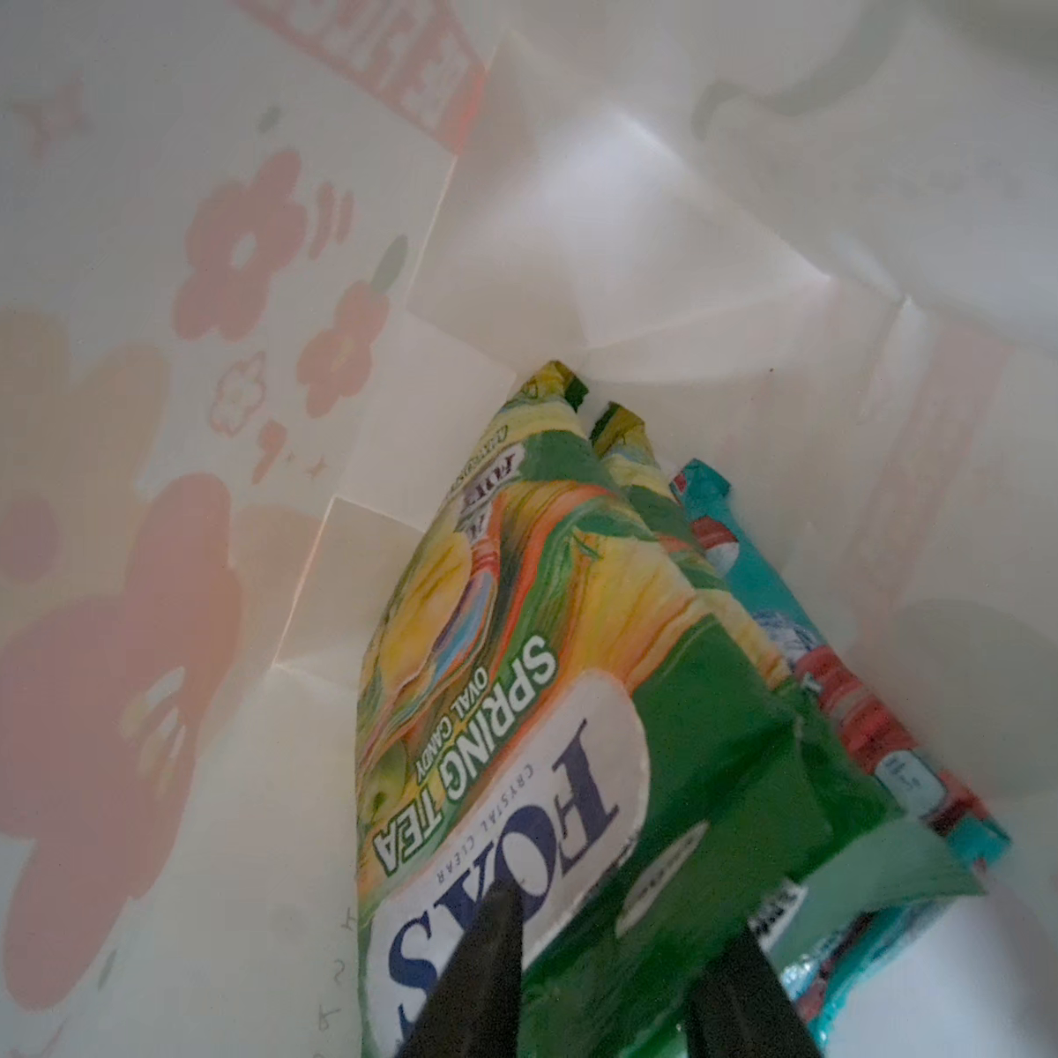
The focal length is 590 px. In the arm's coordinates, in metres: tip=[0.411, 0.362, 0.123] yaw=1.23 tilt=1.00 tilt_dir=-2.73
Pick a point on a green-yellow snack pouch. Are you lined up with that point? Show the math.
Green-yellow snack pouch: at (584, 755)
Where the gripper would land, going straight down: (595, 910)
Error right in the picture ≈ -0.005 m
Error up in the picture ≈ 0.021 m
Picture right, in the arm's axes = (cos(yaw), sin(yaw)) = (cos(1.23), sin(1.23)) = (0.334, 0.942)
Picture up, in the arm's axes = (-sin(yaw), cos(yaw)) = (-0.942, 0.334)
Move = error right × picture right + error up × picture up = -0.005 × (0.334, 0.942) + 0.021 × (-0.942, 0.334) = (-0.021, 0.002) m
Target = tip + move = (0.411, 0.362) + (-0.021, 0.002) = (0.390, 0.364) m
Length of the move = √((-0.021)² + 0.002²) = 0.021 m
Lined up (within 0.02 m)? 0.021 ≥ 0.02, so no
